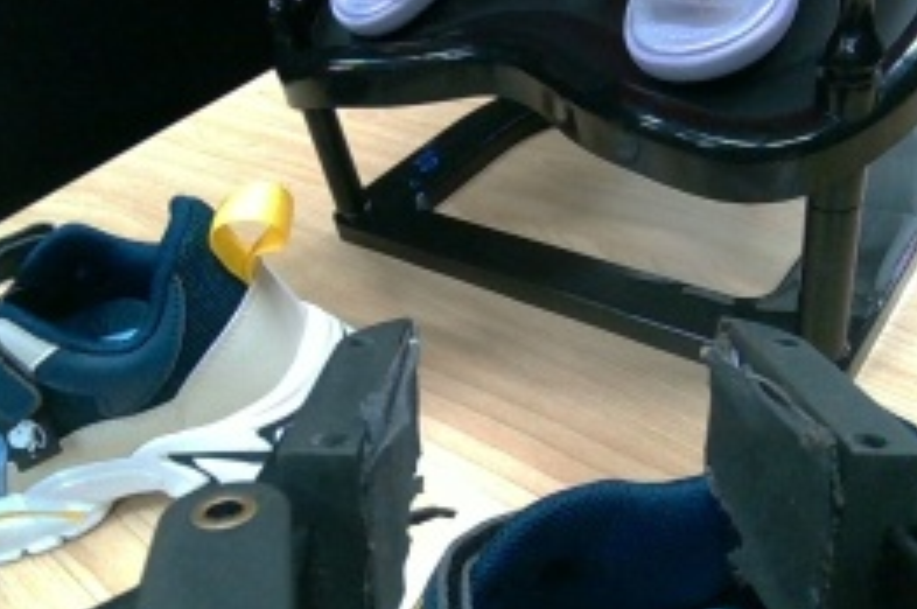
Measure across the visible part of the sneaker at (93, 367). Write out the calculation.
Actual span ~ 10.2 cm
Edges: (43, 224), (137, 491)
Span in the image = sqrt((137 - 43)**2 + (491 - 224)**2) = 283 px
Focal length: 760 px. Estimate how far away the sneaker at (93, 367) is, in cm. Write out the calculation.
Depth = focal length * actual span / span in the image = 760 * 10.2 / 283 = 27.4 cm
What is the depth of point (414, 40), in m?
0.308
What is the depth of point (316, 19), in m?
0.352
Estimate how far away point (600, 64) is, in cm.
25.2
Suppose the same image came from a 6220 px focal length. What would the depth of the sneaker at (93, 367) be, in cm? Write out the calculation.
Depth = focal length * actual span / span in the image = 6220 * 10.2 / 283 = 224.2 cm
